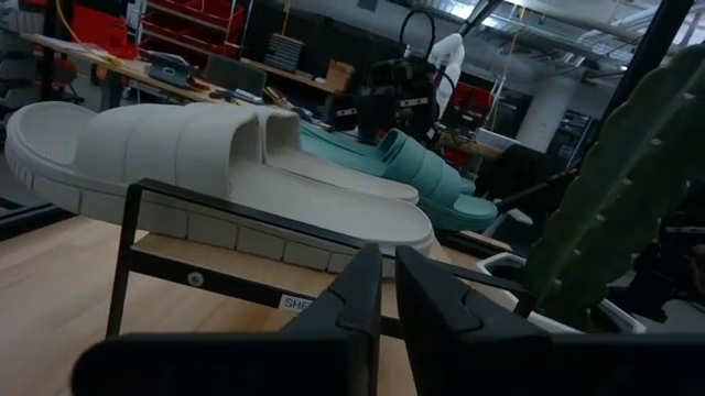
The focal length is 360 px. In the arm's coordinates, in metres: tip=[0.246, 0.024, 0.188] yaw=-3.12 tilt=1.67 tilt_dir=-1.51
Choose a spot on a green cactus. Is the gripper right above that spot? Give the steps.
Green cactus: at (632, 187)
Where the gripper would land: below the picture
Gap right in the picture ≈ 0.183 m
Gap up in the picture ≈ 0.152 m
Picture right, in the arm's axes = (cos(yaw), sin(yaw)) = (cos(-3.12), sin(-3.12)) = (-1.000, -0.022)
Picture up, in the arm's axes = (-sin(yaw), cos(yaw)) = (0.022, -1.000)
Move = gap right × picture right + gap up × picture up = 0.183 × (-1.000, -0.022) + 0.152 × (0.022, -1.000) = (-0.180, -0.156) m
Target = tip + move = (0.246, 0.024) + (-0.180, -0.156) = (0.066, -0.132) m
Length of the move = √((-0.180)² + (-0.156)²) = 0.238 m
Lined up (within 0.02 m)? 0.238 ≥ 0.02, so no
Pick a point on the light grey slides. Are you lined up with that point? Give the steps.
Light grey slides: at (209, 154)
Where the gripper would land: below the picture
Gap right in the picture ≈ -0.085 m
Gap up in the picture ≈ 0.070 m
Picture right, in the arm's axes = (cos(yaw), sin(yaw)) = (cos(-3.12), sin(-3.12)) = (-1.000, -0.022)
Picture up, in the arm's axes = (-sin(yaw), cos(yaw)) = (0.022, -1.000)
Move = gap right × picture right + gap up × picture up = -0.085 × (-1.000, -0.022) + 0.070 × (0.022, -1.000) = (0.087, -0.068) m
Target = tip + move = (0.246, 0.024) + (0.087, -0.068) = (0.333, -0.044) m
Length of the move = √(0.087² + (-0.068)²) = 0.110 m
Lined up (within 0.02 m)? 0.110 ≥ 0.02, so no
